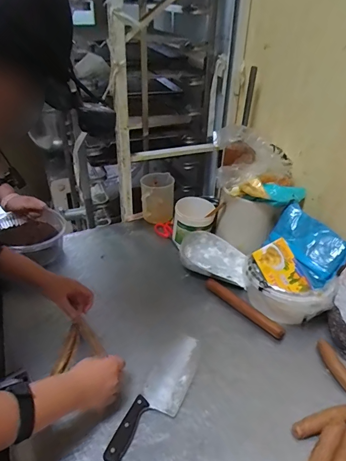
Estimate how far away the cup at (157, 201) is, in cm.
119.5
